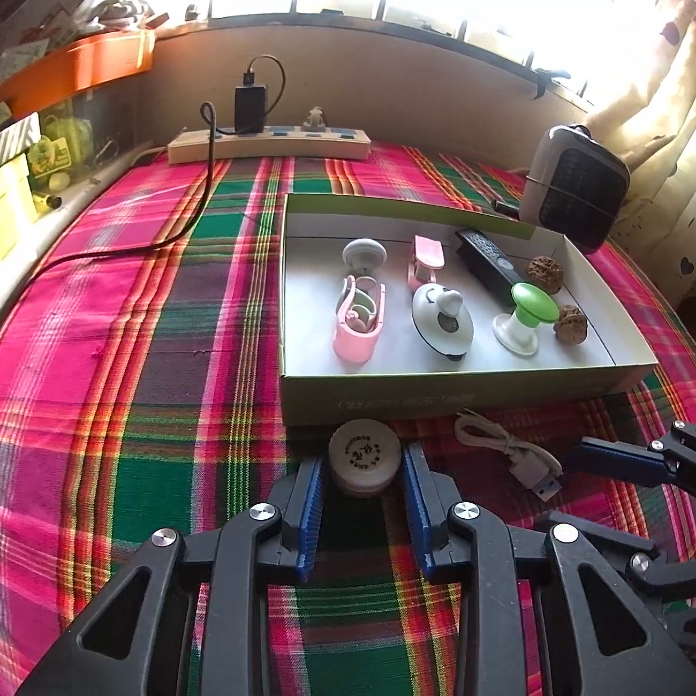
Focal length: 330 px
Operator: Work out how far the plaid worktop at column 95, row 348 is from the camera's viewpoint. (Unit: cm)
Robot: around 13.7 cm
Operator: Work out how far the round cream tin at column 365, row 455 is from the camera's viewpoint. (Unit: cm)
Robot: around 11.1 cm
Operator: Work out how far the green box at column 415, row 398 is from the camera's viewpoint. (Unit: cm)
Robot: around 12.7 cm
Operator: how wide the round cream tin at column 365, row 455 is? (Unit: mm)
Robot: around 25 mm
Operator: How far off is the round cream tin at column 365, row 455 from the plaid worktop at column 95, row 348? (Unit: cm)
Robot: around 15.5 cm
